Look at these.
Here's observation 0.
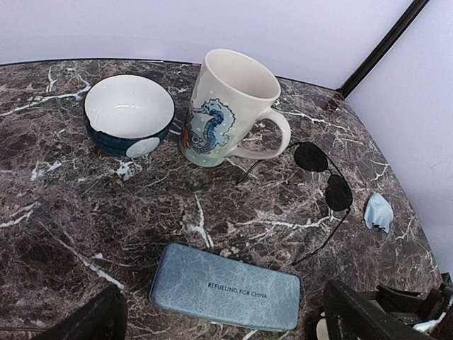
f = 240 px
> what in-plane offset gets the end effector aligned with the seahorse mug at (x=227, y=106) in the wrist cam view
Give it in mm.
right 4 millimetres, then up 49 millimetres
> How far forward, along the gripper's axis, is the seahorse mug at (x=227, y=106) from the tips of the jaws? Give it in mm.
183 millimetres
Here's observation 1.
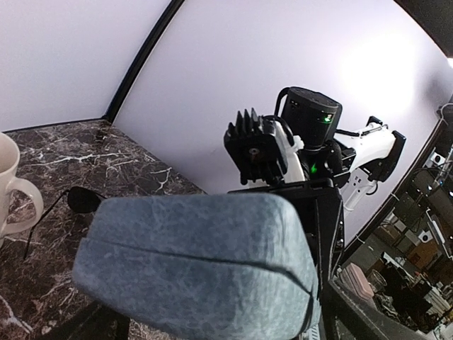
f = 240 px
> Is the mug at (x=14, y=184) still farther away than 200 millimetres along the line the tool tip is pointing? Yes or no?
no
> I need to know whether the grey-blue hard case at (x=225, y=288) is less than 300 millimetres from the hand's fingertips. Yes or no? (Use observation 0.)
yes
